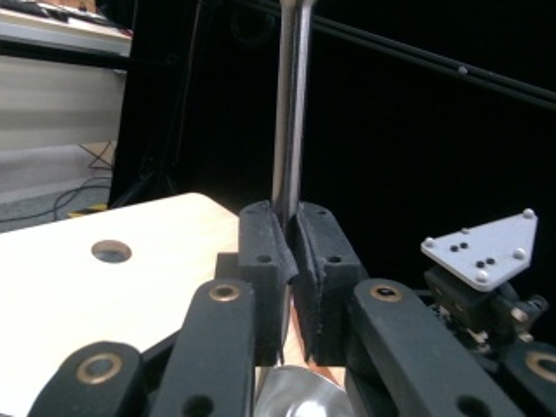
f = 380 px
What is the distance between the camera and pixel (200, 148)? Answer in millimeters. 1489
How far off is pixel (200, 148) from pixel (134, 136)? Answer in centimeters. 25.9
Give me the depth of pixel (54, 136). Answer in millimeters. 1463
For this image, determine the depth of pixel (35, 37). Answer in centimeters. 111.7
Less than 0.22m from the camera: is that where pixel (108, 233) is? no
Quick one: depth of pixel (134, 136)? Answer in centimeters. 135.8
